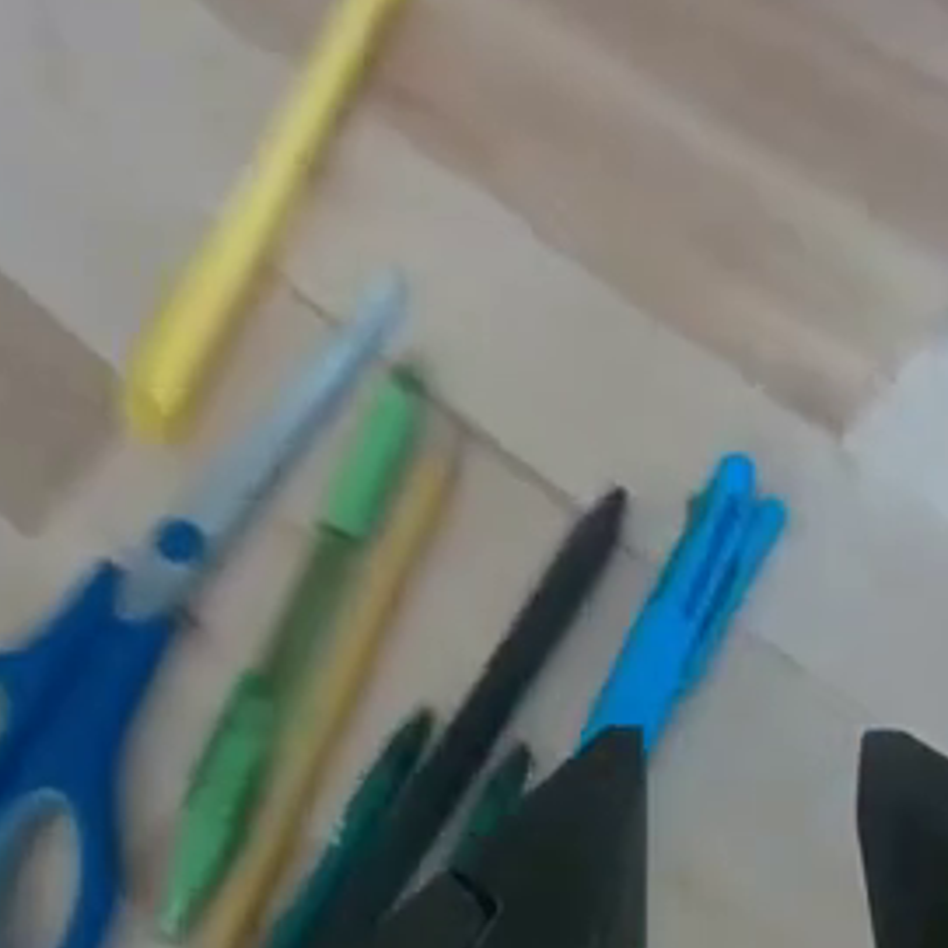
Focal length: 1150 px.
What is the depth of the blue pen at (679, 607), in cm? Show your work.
True span ≈ 1.7 cm
Endpoints: (650, 593), (726, 630)
Apparent span = √((726 − 650)² + (630 − 593)²) = 85 px
Depth = focal length × true span / apparent span = 1150 × 1.7 / 85 = 23.0 cm
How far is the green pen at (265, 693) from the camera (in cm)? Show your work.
True span ≈ 13.8 cm
Endpoints: (162, 932), (405, 370)
Apparent span = √((405 − 162)² + (932 − 370)²) = 612 px
Depth = focal length × true span / apparent span = 1150 × 13.8 / 612 = 25.9 cm
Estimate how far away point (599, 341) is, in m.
0.259
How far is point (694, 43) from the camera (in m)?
0.268
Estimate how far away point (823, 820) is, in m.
0.231
